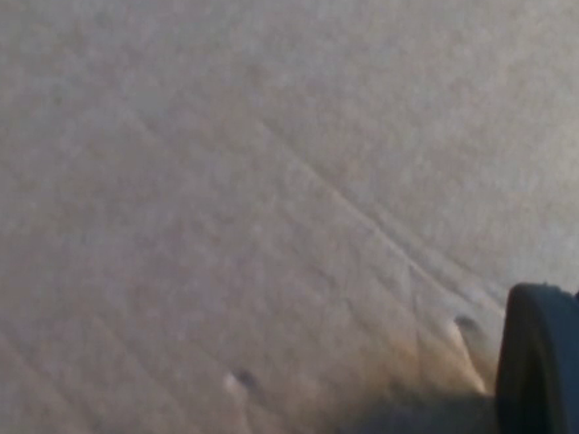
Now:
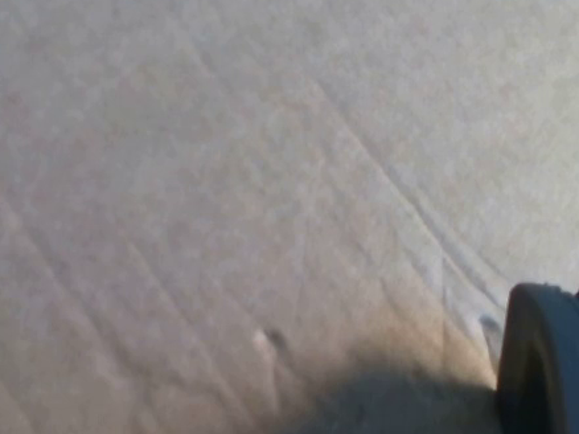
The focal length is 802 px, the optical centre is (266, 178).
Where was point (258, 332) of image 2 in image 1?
[227, 376]
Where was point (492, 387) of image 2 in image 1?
[479, 388]
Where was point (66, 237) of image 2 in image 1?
[32, 322]
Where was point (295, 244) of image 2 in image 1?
[255, 283]
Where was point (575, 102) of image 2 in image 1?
[532, 82]
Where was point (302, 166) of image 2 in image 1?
[254, 206]
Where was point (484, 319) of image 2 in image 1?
[460, 319]
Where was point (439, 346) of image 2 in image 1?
[414, 354]
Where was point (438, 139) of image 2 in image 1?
[390, 150]
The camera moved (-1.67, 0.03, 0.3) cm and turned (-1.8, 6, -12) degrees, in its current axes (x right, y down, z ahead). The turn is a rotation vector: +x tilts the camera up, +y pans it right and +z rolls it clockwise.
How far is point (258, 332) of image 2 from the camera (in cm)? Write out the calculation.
In image 1: (227, 376)
Lens distortion: small
With the camera's turn undone = (227, 376) rotated by (1.8, -6, 12) degrees = (105, 331)
Shift in x = 105 - 258 = -153 px
Pixels from centre = 105 - 266 = -161 px
Depth = (focal length * move right - pixels from centre * move ahead) / shift = (802 * (-1.67) - (-161) * 0.3) / (-153) = (-1339.34 - (-48.3)) / (-153) = -1291.04 / (-153) = 8.4 cm
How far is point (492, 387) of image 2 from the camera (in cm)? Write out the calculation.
In image 1: (479, 388)
Lens distortion: small
With the camera's turn undone = (479, 388) rotated by (1.8, -6, 12) degrees = (346, 388)
Shift in x = 346 - 492 = -146 px
Pixels from centre = 346 - 266 = 80 px
Depth = (focal length * move right - pixels from centre * move ahead) / shift = (802 * (-1.67) - 80 * 0.3) / (-146) = (-1339.34 - 24) / (-146) = -1363.34 / (-146) = 9.3 cm
